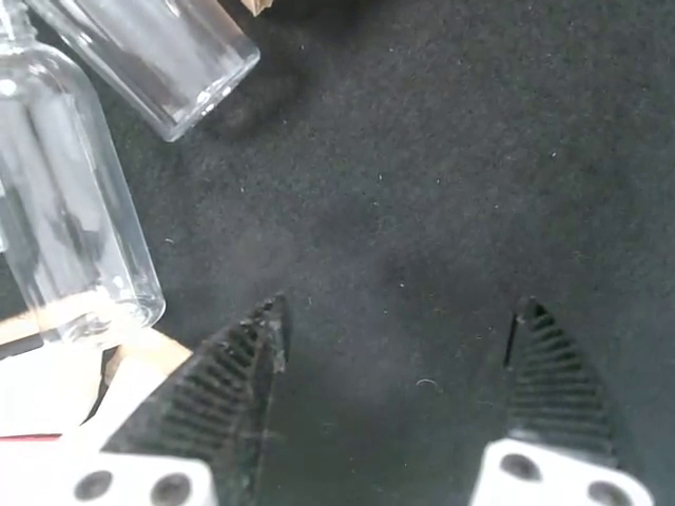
* **est. distance the surface at (x=432, y=469) to the surface at (x=118, y=131):** 8.4 inches.
* **the surface at (x=387, y=55) / the surface at (x=135, y=128) distance:** 3.8 inches.
* **the surface at (x=413, y=214) → the surface at (x=108, y=171) length:** 4.6 inches.
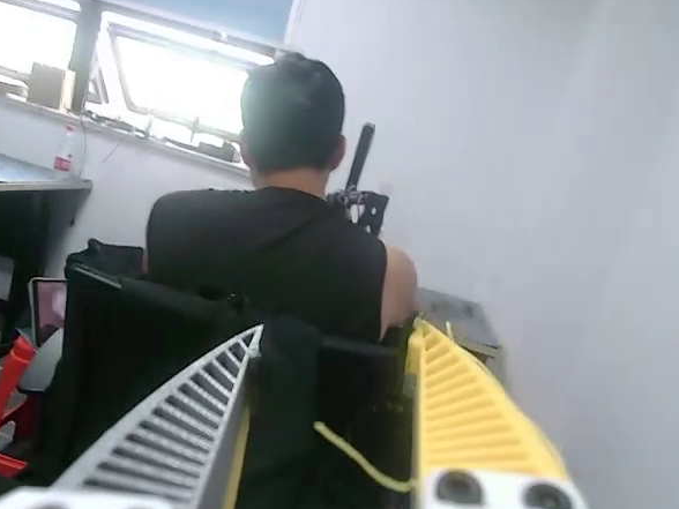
* **est. distance the surface at (x=393, y=132) to the surface at (x=592, y=89):** 30.8 inches.
* **the surface at (x=507, y=179) / the surface at (x=398, y=85) distance:** 24.3 inches.
* **the surface at (x=547, y=79) → the surface at (x=424, y=105) length:** 19.8 inches.
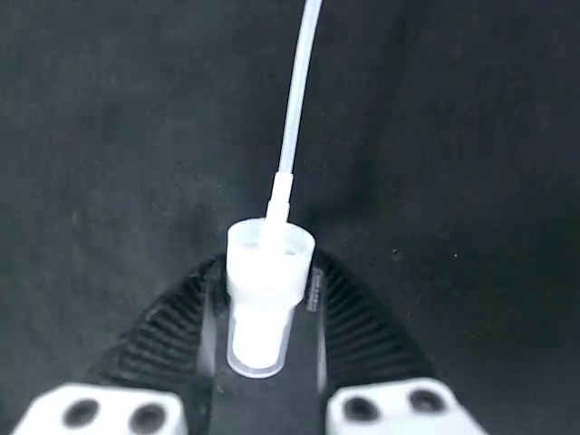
* **est. distance the surface at (x=277, y=131) to the surface at (x=523, y=241):** 3.4 inches.
* **the surface at (x=89, y=114) / the surface at (x=194, y=262) distance:** 2.3 inches.
* **the surface at (x=543, y=325) → the surface at (x=338, y=349) length:** 3.7 inches.
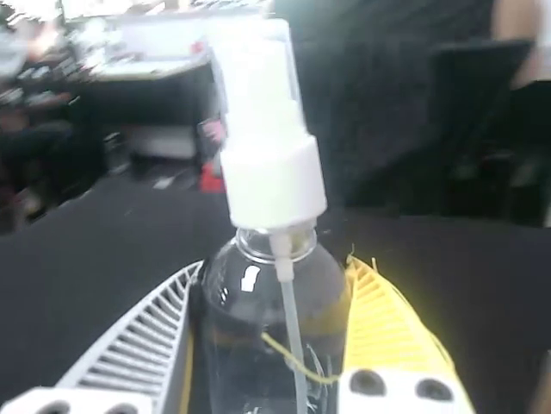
* **est. distance the surface at (x=109, y=98) to the surface at (x=369, y=93):** 69.8 inches.
* **the surface at (x=527, y=233) / the surface at (x=473, y=223) distance:** 2.0 inches.
* **the surface at (x=255, y=387) → the surface at (x=380, y=268) length:** 11.0 inches.
